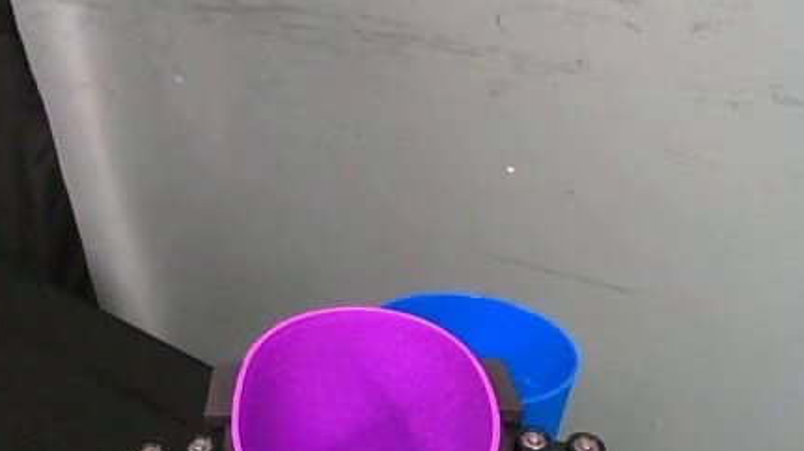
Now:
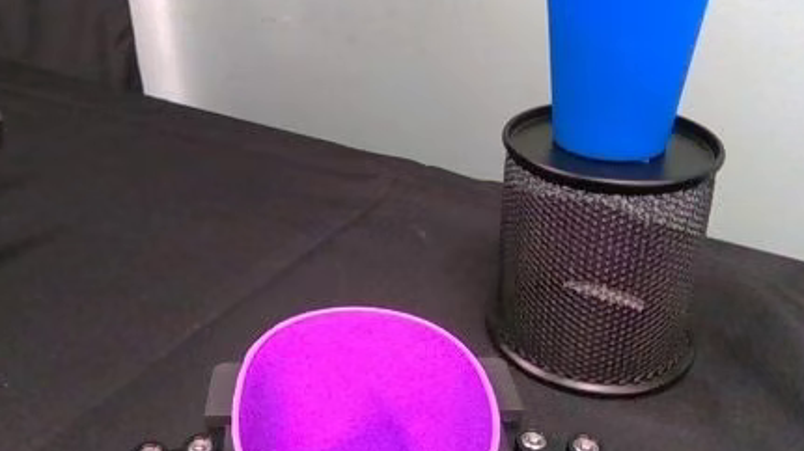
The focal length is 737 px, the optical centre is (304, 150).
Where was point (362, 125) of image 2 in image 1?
[298, 253]
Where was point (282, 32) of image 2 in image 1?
[210, 149]
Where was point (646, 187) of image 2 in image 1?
out of view
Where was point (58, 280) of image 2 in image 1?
out of view
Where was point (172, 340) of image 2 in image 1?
out of view
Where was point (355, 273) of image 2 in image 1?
out of view
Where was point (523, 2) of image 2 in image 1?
[454, 146]
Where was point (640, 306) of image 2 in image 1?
out of view
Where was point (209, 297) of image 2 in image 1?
out of view
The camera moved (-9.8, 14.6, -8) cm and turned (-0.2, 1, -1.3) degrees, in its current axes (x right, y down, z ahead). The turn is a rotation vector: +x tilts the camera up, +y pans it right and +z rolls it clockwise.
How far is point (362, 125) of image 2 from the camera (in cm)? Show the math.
Same point in image 1: (298, 253)
Lens distortion: small
Corrected for the turn = (298, 253) rotated by (0.2, -1, 1.3) degrees = (283, 250)
Parallax in y = 250 - 125 = 125 px
Pixels from centre = 250 - 150 = 100 px
Depth = (focal length × move down - pixels from centre × move ahead) / parallax = (737 × 14.6 - 100 × (-8)) / 125 = (10760.2 - (-800)) / 125 = 11560.2 / 125 = 92.5 cm
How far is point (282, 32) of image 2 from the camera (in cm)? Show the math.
Same point in image 1: (210, 149)
Lens distortion: small
Corrected for the turn = (210, 149) rotated by (0.2, -1, 1.3) degrees = (197, 144)
Parallax in y = 144 - 32 = 112 px
Pixels from centre = 144 - 150 = -6 px
Depth = (focal length × move down - pixels from centre × move ahead) / parallax = (737 × 14.6 - (-6) × (-8)) / 112 = (10760.2 - 48) / 112 = 10712.2 / 112 = 95.6 cm
